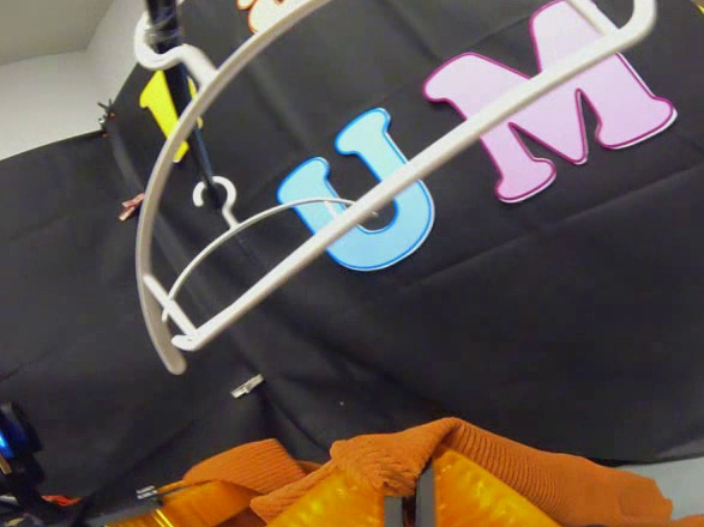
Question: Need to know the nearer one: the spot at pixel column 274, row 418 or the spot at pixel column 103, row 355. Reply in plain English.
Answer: The spot at pixel column 103, row 355 sits closer.

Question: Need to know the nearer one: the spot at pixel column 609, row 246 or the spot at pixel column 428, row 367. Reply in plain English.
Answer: The spot at pixel column 609, row 246 sits closer.

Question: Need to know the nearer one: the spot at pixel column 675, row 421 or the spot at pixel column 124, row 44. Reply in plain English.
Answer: The spot at pixel column 675, row 421 sits closer.

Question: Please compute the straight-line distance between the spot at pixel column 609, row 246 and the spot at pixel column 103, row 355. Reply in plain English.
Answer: About 128.3 cm.

